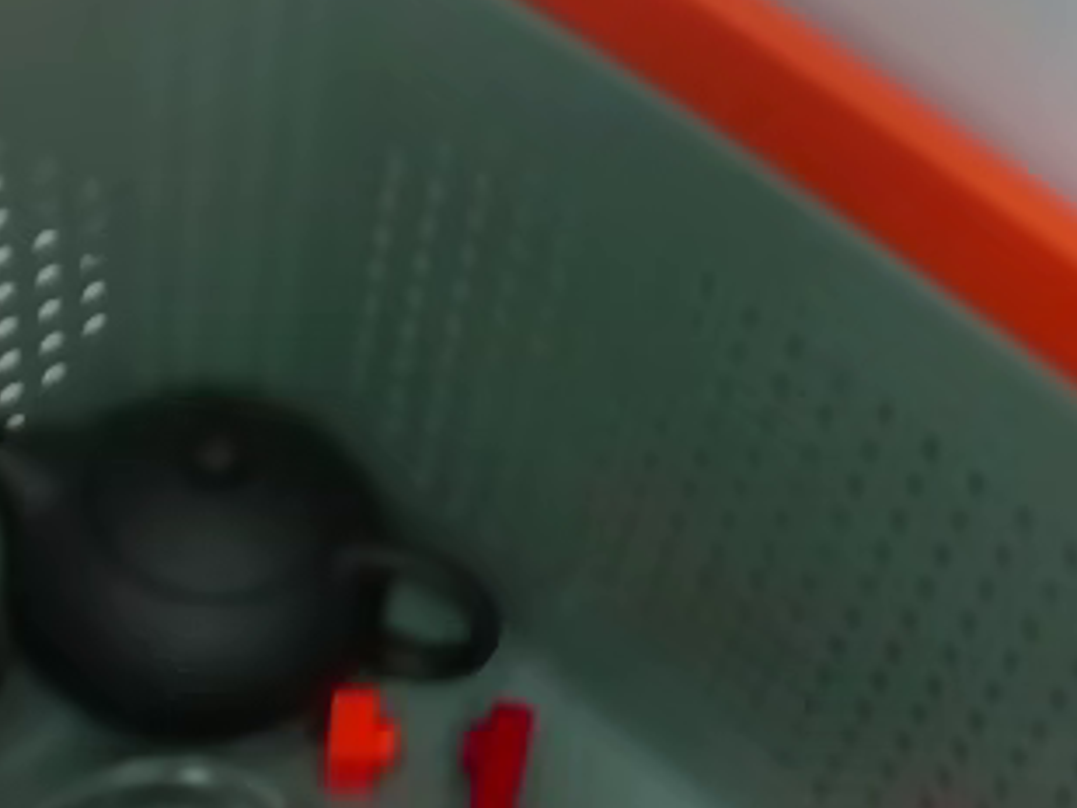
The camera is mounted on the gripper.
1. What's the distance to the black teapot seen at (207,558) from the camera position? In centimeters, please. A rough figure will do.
44
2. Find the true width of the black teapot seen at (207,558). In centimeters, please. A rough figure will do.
8
